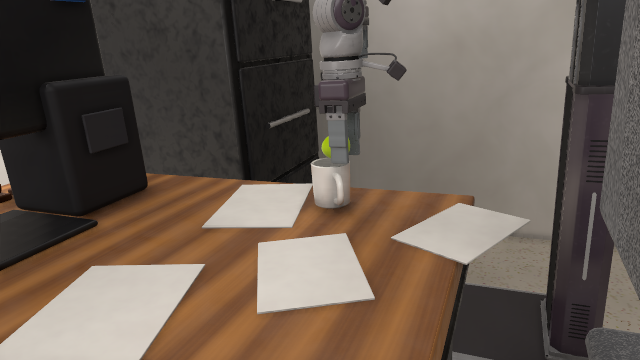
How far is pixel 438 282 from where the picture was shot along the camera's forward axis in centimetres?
52.2

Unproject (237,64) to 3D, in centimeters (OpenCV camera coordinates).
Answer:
(-27.9, -39.1, 151.9)

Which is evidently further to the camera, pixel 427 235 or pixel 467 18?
pixel 467 18

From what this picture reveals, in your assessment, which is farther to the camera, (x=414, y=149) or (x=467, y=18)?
(x=414, y=149)

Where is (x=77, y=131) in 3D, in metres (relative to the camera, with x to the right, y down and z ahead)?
(-0.424, -0.085, 0.784)

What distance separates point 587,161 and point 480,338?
0.540 m

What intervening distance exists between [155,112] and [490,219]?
1.350 m

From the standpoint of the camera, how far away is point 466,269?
25.58 inches

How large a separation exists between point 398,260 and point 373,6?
1.947 meters

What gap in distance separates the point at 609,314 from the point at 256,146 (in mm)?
1437

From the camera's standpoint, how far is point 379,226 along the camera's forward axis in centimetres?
68.8

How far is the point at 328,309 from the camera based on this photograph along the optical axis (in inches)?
19.06

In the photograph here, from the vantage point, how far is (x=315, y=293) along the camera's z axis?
511mm

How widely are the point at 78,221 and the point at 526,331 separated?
1.117 metres

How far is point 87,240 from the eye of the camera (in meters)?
0.709

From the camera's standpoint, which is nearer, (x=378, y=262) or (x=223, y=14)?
(x=378, y=262)

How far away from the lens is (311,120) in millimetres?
2063

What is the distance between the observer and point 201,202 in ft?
2.787

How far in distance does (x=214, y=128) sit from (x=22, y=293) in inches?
42.23

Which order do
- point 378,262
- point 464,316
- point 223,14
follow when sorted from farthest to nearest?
1. point 223,14
2. point 464,316
3. point 378,262

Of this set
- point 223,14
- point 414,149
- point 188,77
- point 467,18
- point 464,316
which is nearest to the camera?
point 464,316

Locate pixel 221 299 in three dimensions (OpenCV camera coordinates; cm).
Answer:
(-11.4, 13.8, 51.7)

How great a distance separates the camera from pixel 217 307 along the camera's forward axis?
50.2 cm
